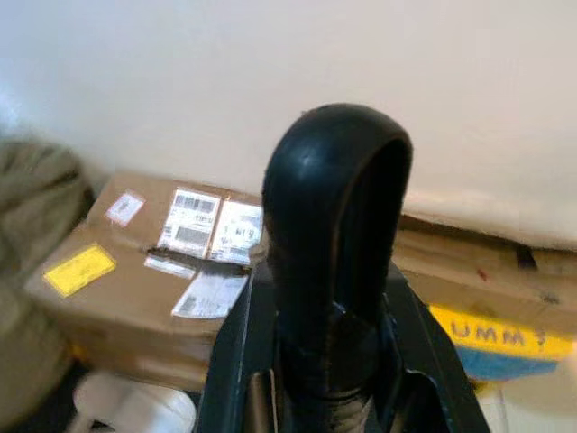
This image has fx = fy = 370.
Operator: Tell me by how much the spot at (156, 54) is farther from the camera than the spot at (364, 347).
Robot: 52.1 cm, approximately.
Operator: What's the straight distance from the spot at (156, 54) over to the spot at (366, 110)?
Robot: Roughly 61.5 cm in a straight line.
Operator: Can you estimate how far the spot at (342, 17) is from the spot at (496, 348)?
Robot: Approximately 55.9 cm.
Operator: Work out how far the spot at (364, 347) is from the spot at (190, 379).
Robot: My estimate is 75.4 cm.
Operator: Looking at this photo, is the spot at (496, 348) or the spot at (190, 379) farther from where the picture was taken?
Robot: My answer is the spot at (190, 379).
